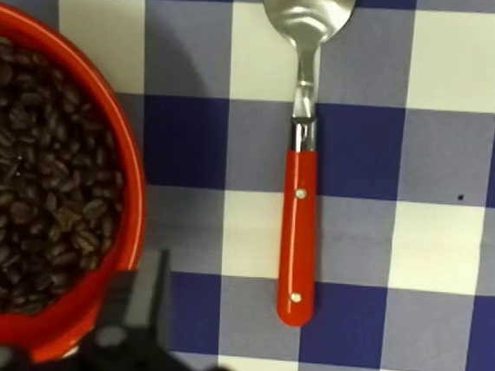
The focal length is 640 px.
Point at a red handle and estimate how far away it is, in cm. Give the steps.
Location: (301, 179)
Opposite edges: (294, 326), (302, 152)
Size in the image = √((302 - 294)² + (326 - 152)²) = 174 px
True size ≈ 8.4 cm
Depth = focal length · true size / size in the image = 640 · 8.4 / 174 = 30.9 cm
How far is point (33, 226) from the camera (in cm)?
30.8
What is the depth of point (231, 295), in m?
0.32
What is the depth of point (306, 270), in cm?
29.8
